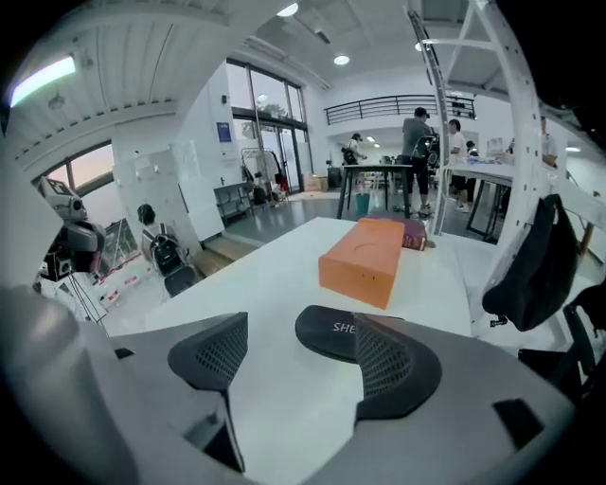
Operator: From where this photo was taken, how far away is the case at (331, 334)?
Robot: 0.166 meters
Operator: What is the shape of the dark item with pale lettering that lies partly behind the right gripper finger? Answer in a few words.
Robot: Flat with a rounded end
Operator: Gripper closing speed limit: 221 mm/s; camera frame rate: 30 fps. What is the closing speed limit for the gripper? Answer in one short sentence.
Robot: The gripper's closing speed limit is 221 mm/s.
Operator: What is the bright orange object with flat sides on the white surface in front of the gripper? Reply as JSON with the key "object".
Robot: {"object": "box"}
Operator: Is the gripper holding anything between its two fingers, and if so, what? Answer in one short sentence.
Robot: The gripper is not holding anything between its fingers.
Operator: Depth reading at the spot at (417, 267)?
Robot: 0.311 meters
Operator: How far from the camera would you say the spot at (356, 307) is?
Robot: 0.252 meters
